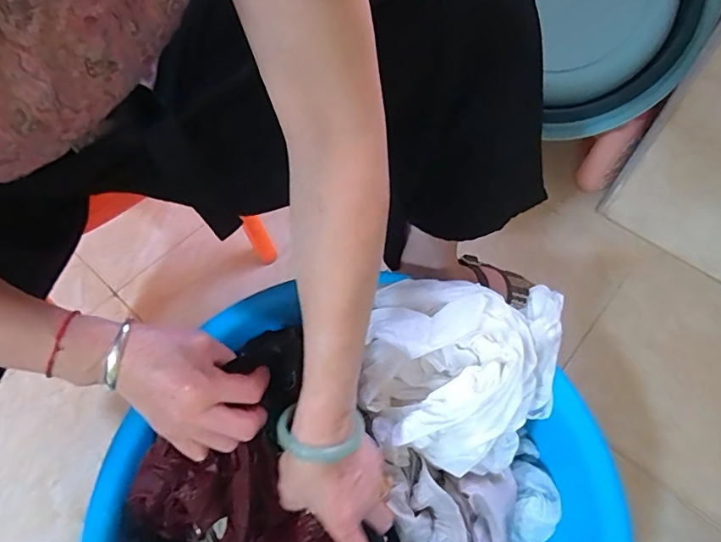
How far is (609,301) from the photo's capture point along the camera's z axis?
29.68 inches

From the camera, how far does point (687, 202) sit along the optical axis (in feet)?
2.425

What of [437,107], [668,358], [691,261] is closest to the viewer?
[437,107]

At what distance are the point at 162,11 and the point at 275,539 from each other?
0.409m

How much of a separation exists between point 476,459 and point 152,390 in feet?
0.995

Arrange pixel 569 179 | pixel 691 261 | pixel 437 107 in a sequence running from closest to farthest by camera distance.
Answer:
pixel 437 107 → pixel 691 261 → pixel 569 179

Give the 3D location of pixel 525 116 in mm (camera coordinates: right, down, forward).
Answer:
(158, -149, 460)

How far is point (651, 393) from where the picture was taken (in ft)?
2.244

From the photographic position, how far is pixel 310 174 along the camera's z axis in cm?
31.5

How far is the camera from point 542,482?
0.532m

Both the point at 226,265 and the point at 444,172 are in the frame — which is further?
the point at 226,265

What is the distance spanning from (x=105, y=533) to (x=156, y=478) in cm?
10.7

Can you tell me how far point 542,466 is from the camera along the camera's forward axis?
546mm

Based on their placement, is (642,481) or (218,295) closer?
(642,481)

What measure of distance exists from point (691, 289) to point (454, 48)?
597 millimetres

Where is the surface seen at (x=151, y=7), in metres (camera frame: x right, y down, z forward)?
(-0.105, -0.132, 0.242)

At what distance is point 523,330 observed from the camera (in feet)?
1.596

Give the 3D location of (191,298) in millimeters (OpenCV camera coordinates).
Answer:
(-271, 44, 783)

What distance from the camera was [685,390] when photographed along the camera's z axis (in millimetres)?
679

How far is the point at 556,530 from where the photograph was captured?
0.518 metres

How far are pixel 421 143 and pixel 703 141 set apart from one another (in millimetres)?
452

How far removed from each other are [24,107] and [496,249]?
0.703 meters
